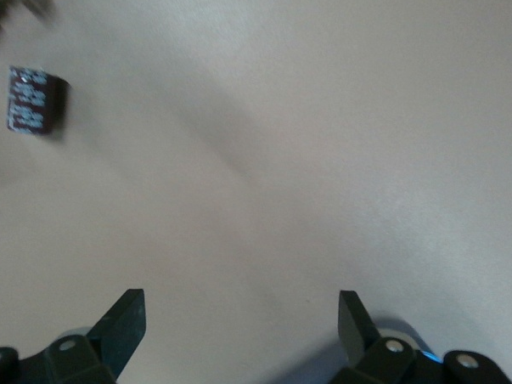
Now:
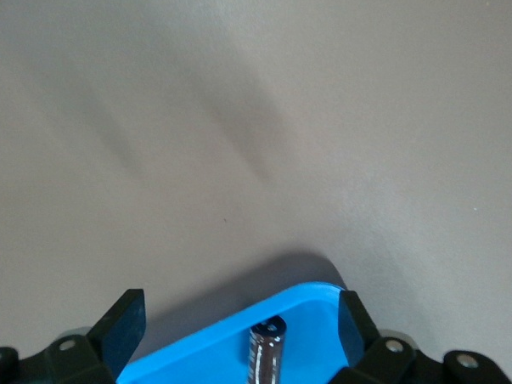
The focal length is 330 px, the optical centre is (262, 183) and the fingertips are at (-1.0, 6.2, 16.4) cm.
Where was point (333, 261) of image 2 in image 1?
[409, 322]
